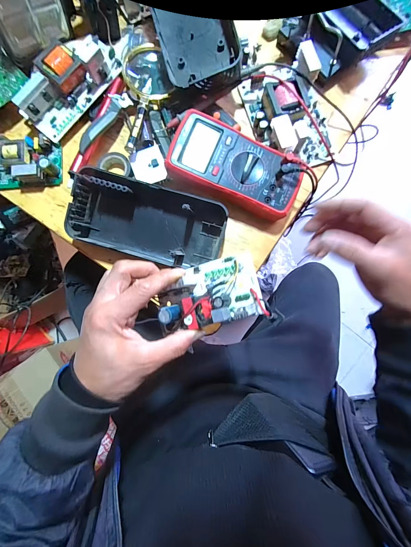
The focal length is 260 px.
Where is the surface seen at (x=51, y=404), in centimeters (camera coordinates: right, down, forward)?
(-13.9, 11.9, 23.5)

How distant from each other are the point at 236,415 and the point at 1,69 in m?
0.616

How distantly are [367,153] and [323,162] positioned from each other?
0.802 m

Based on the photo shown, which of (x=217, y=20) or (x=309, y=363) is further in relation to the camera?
(x=309, y=363)

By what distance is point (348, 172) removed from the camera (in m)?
1.003

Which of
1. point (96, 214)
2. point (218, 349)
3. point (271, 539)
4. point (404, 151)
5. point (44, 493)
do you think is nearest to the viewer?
point (271, 539)

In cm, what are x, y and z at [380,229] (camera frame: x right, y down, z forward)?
(18.0, -4.5, 26.6)

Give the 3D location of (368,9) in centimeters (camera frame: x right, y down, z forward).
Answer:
(24.4, -39.6, 39.0)

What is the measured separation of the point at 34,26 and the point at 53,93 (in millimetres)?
100

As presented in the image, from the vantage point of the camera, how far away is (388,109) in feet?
3.241

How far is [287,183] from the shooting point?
357mm

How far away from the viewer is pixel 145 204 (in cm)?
37.7

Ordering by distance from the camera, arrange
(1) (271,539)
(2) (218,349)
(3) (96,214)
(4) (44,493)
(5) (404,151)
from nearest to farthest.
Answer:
1. (1) (271,539)
2. (4) (44,493)
3. (3) (96,214)
4. (2) (218,349)
5. (5) (404,151)

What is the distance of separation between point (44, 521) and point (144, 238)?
0.317 meters

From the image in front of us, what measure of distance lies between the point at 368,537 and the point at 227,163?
0.411 m

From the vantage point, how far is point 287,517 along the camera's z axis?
0.221 m

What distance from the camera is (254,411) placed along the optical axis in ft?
1.224

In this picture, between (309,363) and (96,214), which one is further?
(309,363)

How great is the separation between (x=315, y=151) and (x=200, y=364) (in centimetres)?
39.8

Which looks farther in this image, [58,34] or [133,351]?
[58,34]

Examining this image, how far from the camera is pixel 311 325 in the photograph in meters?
0.549

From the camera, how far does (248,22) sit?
415mm

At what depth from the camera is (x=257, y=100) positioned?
1.325 feet
